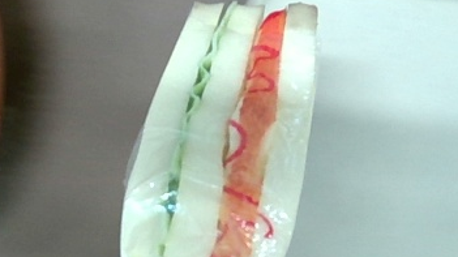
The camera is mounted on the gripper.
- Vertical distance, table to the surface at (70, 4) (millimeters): 0
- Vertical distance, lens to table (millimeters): 314
